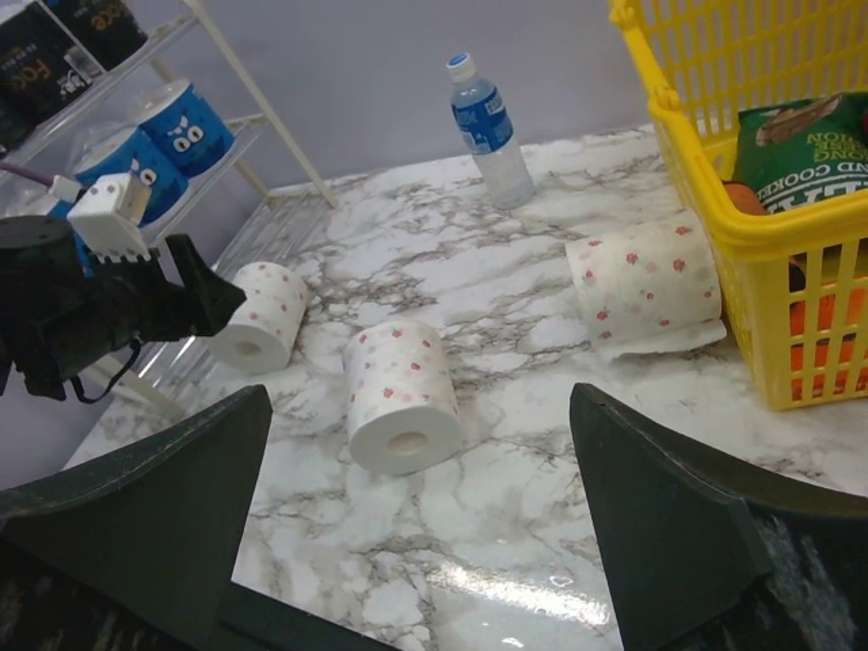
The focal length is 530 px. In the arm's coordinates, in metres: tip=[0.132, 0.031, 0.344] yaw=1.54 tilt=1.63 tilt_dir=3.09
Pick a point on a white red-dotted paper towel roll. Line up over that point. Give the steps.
White red-dotted paper towel roll: at (404, 427)
Spot straight below the gripper: below the picture
Error right in the picture ≈ -0.139 m
Error up in the picture ≈ 0.181 m
Picture right, in the arm's axes = (cos(yaw), sin(yaw)) = (cos(1.54), sin(1.54)) = (0.031, 1.000)
Picture up, in the arm's axes = (-sin(yaw), cos(yaw)) = (-1.000, 0.031)
Move = error right × picture right + error up × picture up = -0.139 × (0.031, 1.000) + 0.181 × (-1.000, 0.031) = (-0.185, -0.133) m
New position = tip + move = (0.132, 0.031) + (-0.185, -0.133) = (-0.053, -0.102) m
Length of the move = √((-0.185)² + (-0.133)²) = 0.228 m
Lined up before moving (within 0.02 m)? 0.228 ≥ 0.02, so no
